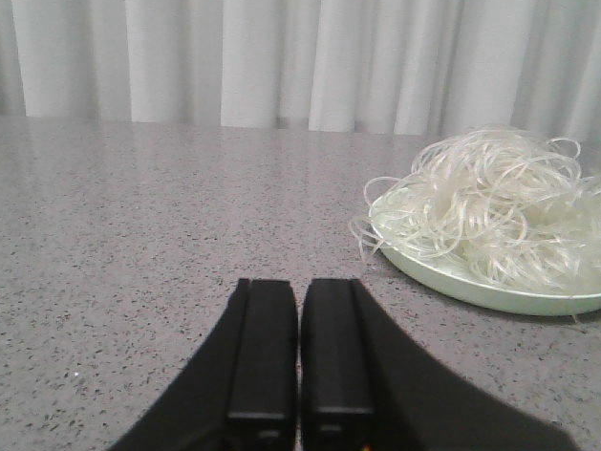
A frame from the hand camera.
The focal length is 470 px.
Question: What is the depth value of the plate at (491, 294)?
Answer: 27.3 cm

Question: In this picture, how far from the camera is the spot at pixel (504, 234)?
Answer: 29.0 cm

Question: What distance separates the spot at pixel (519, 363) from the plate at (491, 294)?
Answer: 4.3 cm

